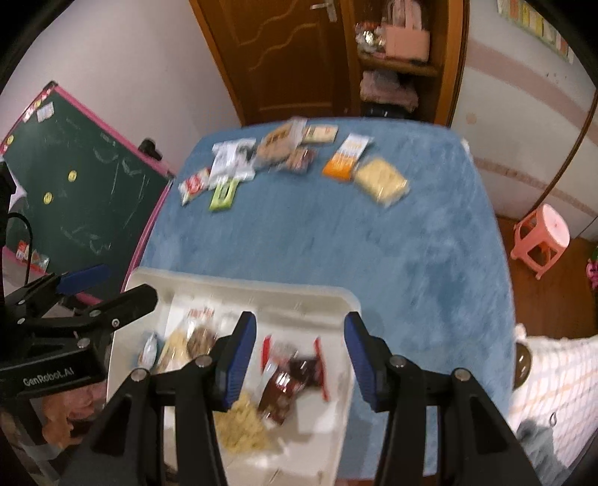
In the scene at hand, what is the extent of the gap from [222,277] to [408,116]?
1.119 meters

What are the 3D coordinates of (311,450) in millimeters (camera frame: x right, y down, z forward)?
(15, 241, 210)

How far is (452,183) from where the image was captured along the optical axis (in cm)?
33.1

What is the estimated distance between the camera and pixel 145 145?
571mm

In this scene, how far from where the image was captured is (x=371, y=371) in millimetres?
75

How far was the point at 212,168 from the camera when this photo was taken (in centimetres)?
40.6

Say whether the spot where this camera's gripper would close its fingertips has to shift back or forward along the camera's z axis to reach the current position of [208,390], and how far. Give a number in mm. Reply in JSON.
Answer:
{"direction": "back", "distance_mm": 63}

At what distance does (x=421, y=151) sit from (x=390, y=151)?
67mm

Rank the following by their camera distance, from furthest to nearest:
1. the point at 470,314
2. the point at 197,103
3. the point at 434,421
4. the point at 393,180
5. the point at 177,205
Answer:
the point at 197,103, the point at 177,205, the point at 393,180, the point at 470,314, the point at 434,421

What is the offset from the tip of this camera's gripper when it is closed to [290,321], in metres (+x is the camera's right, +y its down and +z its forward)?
(-0.013, 0.047, 0.160)

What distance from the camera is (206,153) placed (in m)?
0.490

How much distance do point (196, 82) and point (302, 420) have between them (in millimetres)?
1577

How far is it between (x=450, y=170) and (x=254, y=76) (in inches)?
57.37

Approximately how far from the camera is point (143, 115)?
2.382ft

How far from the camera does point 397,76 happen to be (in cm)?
84.1

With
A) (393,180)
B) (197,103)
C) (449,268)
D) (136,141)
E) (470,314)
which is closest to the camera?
(470,314)

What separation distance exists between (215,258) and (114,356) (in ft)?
0.756

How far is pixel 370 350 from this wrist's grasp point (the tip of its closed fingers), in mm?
52

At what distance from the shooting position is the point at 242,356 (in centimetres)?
9.2

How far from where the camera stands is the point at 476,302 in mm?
245

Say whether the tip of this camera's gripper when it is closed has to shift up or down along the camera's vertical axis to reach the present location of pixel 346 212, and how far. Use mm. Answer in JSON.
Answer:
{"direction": "up", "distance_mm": 106}

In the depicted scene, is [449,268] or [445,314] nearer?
[445,314]

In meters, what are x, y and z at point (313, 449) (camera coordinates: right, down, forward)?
(0.017, 0.239, 0.210)

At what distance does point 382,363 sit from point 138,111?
1218mm

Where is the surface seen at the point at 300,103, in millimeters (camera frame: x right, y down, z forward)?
(4, -1078, 1336)

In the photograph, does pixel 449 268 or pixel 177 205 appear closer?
pixel 449 268

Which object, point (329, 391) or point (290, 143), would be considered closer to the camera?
point (329, 391)
